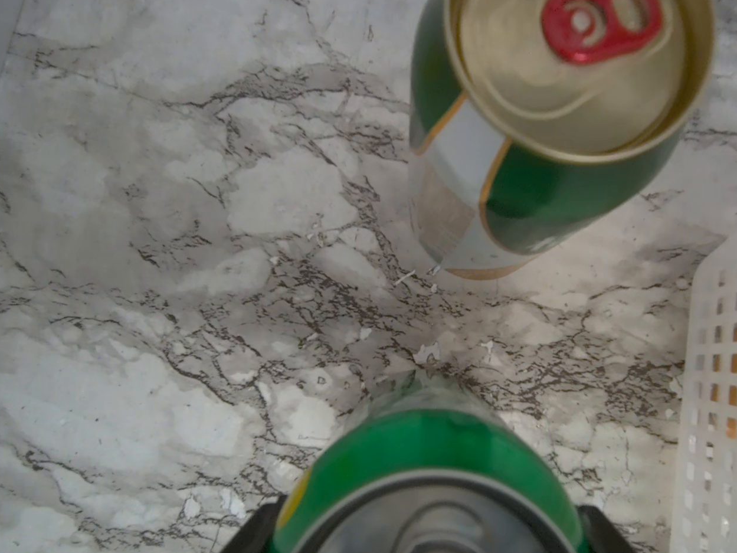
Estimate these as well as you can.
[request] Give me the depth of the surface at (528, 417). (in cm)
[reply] 17.0 cm
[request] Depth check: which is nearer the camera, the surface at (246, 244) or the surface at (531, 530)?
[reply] the surface at (531, 530)
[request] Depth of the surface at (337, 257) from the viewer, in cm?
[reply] 18.8 cm
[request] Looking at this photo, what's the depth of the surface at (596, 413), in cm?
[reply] 16.7 cm
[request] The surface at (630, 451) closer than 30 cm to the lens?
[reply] yes
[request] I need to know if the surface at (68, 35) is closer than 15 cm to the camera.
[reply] no
